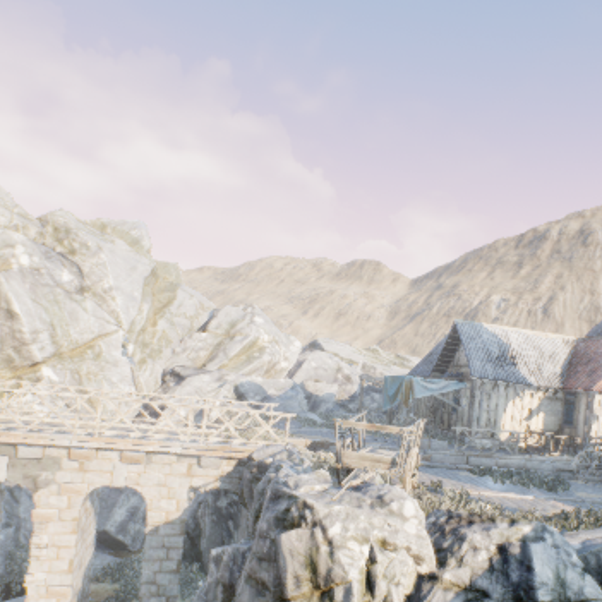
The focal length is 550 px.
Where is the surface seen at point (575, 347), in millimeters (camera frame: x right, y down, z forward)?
(15492, 2615, 29110)

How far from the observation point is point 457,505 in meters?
10.5

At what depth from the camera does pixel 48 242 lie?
3868cm

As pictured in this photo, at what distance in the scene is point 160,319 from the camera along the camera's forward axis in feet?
129

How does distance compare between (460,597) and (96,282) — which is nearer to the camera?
(460,597)

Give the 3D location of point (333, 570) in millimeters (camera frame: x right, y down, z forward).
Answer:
(548, 4585, 8747)

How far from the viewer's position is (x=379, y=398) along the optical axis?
126 feet

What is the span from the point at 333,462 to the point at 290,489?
15.4ft

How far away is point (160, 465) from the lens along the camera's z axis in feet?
55.5

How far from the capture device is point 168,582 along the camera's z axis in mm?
16501

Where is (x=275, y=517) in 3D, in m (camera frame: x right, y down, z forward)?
(-0.49, 4.30, 10.50)

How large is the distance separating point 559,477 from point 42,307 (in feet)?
95.4

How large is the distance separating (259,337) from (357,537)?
31.1 m

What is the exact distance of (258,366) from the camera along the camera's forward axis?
37798 mm

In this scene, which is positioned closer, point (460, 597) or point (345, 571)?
point (460, 597)

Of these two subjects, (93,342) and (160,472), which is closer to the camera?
(160,472)

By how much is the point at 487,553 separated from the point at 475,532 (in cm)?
41

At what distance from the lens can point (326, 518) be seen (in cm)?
936

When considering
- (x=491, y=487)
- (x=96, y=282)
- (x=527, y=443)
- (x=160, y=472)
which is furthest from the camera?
(x=96, y=282)

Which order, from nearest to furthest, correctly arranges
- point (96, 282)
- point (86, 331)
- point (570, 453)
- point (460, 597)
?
point (460, 597)
point (570, 453)
point (86, 331)
point (96, 282)

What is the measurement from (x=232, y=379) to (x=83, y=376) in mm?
8468

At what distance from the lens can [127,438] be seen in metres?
16.9

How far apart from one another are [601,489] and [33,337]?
29.3 meters
